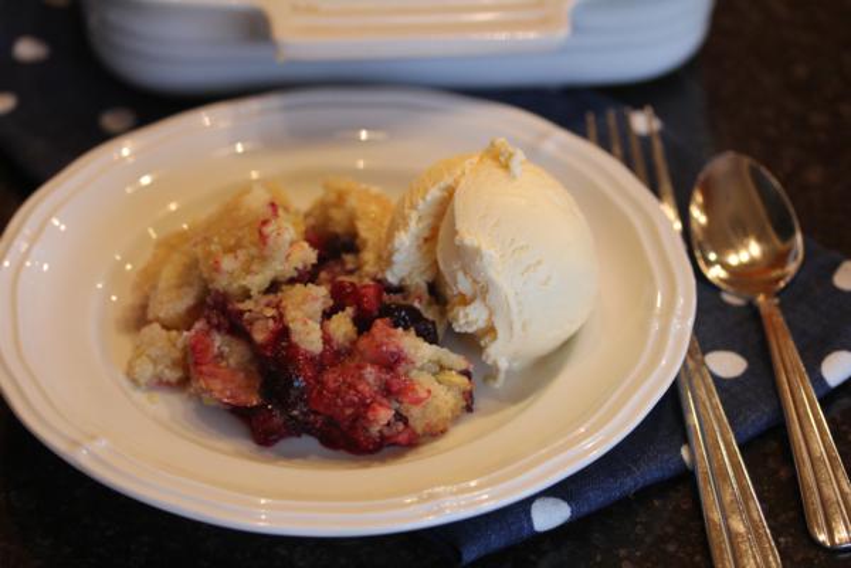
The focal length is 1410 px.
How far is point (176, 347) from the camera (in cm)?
41.0
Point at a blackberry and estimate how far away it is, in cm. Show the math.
Position in the image: (410, 320)
Endpoints: (382, 306), (436, 334)
Apparent size = sqrt((436 - 382)**2 + (334 - 306)**2) = 61 px
True size ~ 1.8 cm
Depth = focal length * true size / apparent size = 1410 * 1.8 / 61 = 41.6 cm
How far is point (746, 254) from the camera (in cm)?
46.0
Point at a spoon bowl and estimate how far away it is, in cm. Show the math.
Position in the image: (743, 227)
Endpoints: (719, 155), (766, 293)
Apparent size = sqrt((766 - 719)**2 + (293 - 155)**2) = 146 px
True size ~ 4.8 cm
Depth = focal length * true size / apparent size = 1410 * 4.8 / 146 = 46.4 cm
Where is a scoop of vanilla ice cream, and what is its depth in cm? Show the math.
Position in the image: (498, 253)
Endpoints: (430, 168), (566, 338)
Apparent size = sqrt((566 - 430)**2 + (338 - 168)**2) = 218 px
True size ~ 6.4 cm
Depth = focal length * true size / apparent size = 1410 * 6.4 / 218 = 41.4 cm
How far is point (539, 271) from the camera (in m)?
0.41
